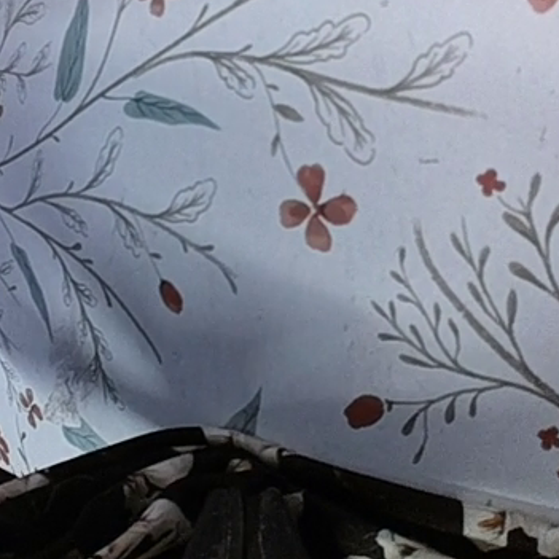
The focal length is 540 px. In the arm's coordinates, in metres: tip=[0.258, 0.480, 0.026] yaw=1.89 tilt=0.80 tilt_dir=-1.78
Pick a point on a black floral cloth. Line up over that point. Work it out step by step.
Black floral cloth: at (177, 521)
Spot straight below the gripper: (282, 485)
Gap right in the image ≈ -0.006 m
Gap up in the image ≈ 0.000 m
Image right, in the arm's axes = (cos(yaw), sin(yaw)) = (cos(1.89), sin(1.89)) = (-0.314, 0.949)
Image up, in the arm's axes = (-sin(yaw), cos(yaw)) = (-0.949, -0.314)
Move = gap right × image right + gap up × image up = -0.006 × (-0.314, 0.949) + 0.000 × (-0.949, -0.314) = (0.002, -0.006) m
New position = tip + move = (0.258, 0.480) + (0.002, -0.006) = (0.260, 0.474) m
Length of the move = √(0.002² + (-0.006)²) = 0.006 m
Lined up already (within 0.02 m)? 0.006 < 0.02, so yes
